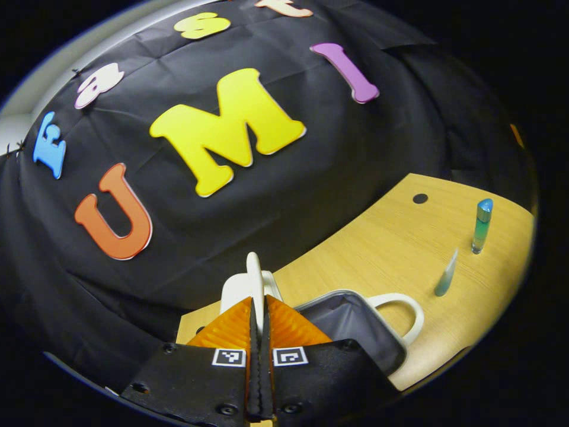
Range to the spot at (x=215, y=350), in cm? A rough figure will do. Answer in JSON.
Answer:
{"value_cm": 6}
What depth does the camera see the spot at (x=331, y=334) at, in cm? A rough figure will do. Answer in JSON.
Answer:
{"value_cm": 29}
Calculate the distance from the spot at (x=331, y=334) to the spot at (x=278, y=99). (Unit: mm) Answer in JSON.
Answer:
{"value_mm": 621}
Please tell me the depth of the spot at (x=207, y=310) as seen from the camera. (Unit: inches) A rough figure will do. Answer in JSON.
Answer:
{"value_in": 21}
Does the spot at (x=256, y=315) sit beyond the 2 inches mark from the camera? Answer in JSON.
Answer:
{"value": true}
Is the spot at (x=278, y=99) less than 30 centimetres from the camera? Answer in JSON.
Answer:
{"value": false}
